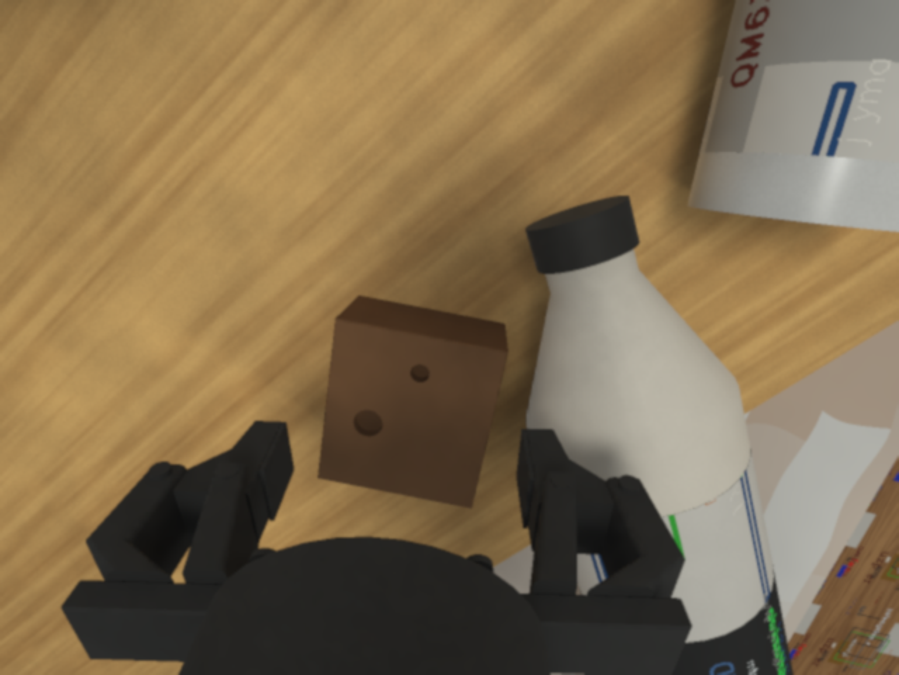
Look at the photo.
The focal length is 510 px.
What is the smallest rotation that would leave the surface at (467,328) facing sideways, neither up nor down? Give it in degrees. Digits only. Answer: 0
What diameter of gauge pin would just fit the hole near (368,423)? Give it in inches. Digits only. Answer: 0.4
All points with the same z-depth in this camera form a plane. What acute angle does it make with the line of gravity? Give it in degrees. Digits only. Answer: 71
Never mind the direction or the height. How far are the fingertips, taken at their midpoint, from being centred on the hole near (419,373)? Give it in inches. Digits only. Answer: 0.3
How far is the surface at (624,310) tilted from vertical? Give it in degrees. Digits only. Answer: 61
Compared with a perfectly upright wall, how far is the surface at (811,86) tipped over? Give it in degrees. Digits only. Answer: 52
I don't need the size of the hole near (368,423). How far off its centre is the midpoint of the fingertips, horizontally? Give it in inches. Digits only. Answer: 0.8
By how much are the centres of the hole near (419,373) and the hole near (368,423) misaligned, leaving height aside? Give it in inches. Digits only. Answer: 1.0
